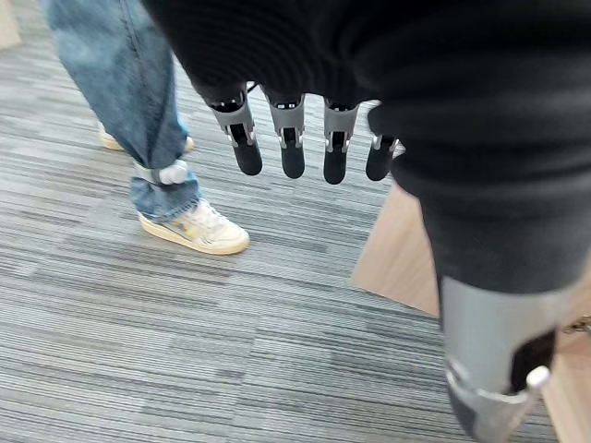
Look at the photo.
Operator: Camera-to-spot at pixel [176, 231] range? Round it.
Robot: 0.62 metres
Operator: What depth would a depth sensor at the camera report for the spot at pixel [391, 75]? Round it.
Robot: 0.06 metres
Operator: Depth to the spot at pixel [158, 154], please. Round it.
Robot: 0.52 metres
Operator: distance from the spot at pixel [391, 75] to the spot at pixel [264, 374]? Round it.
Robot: 0.48 metres
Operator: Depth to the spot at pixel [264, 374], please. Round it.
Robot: 0.47 metres
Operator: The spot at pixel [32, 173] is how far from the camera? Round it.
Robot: 0.73 metres
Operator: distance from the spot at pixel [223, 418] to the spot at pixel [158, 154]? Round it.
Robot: 0.45 metres
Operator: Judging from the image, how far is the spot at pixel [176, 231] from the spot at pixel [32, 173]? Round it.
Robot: 0.45 metres
